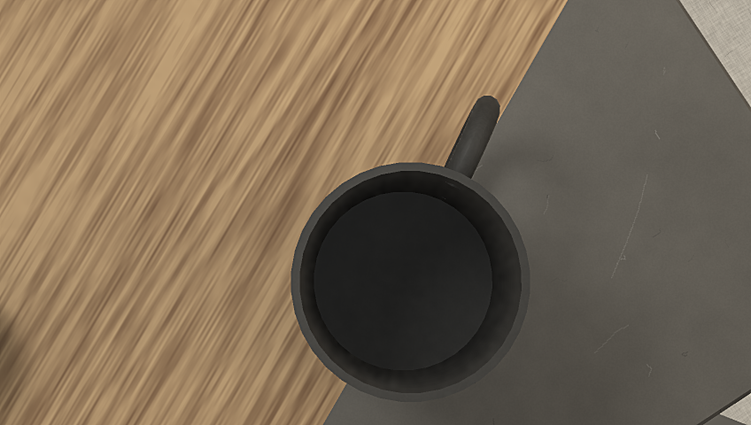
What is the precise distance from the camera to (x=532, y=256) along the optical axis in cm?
52.9

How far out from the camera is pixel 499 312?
1.550ft

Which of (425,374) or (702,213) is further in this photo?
(702,213)

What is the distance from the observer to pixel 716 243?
0.529m

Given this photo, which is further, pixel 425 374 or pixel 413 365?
pixel 413 365

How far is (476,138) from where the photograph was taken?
438mm

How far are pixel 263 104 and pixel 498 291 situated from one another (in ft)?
0.430

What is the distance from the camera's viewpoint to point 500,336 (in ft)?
1.435

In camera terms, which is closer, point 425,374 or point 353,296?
point 425,374

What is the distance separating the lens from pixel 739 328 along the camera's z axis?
20.76 inches

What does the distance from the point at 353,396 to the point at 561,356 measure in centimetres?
9.1

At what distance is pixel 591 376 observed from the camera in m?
0.526

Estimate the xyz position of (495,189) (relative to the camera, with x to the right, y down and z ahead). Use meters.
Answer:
(0.052, -0.010, 0.530)

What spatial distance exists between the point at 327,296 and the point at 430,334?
0.155ft

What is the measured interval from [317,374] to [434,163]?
0.104 m

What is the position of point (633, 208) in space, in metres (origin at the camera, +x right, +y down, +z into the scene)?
(0.112, -0.002, 0.530)

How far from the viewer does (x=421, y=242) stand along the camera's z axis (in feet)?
1.721

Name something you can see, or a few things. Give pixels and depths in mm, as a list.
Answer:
- mug (414, 274): 524 mm
